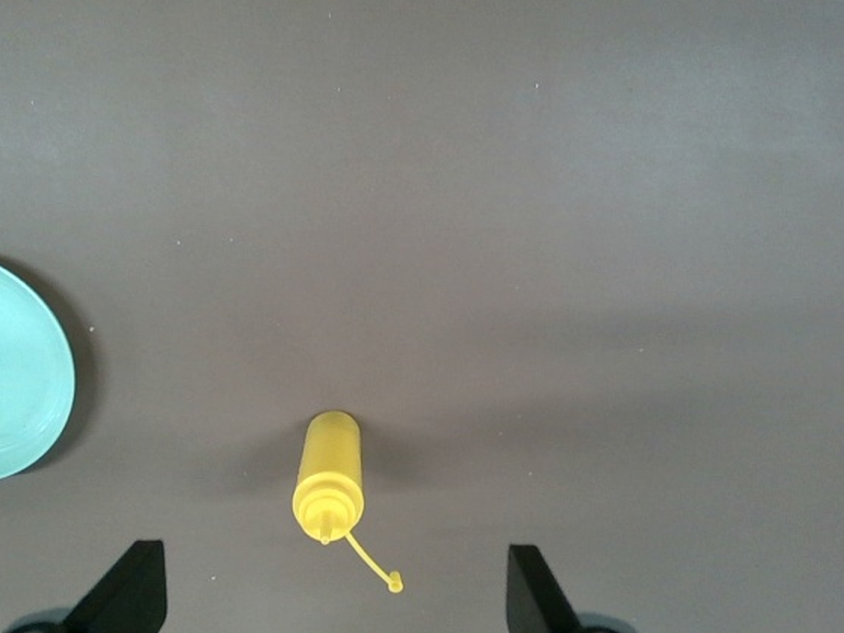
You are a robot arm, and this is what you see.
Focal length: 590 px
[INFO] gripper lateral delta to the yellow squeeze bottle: Left: 2.1 centimeters.
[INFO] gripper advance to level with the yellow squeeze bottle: 20.7 centimeters.
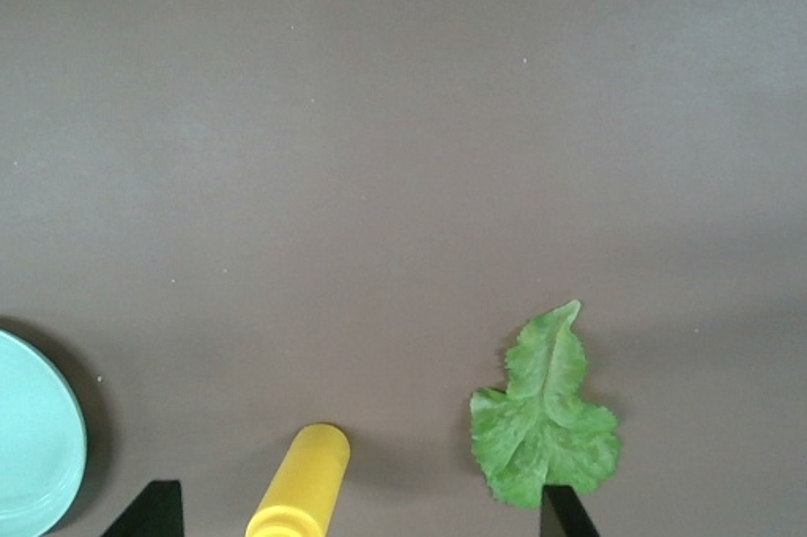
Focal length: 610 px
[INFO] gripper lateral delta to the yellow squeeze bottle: Left: 5.8 centimeters.
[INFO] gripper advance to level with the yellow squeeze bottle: 17.8 centimeters.
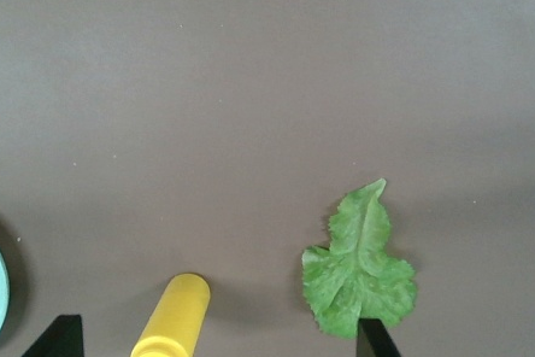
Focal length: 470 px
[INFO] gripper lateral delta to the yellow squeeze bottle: Left: 5.8 centimeters.
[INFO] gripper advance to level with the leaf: 30.3 centimeters.
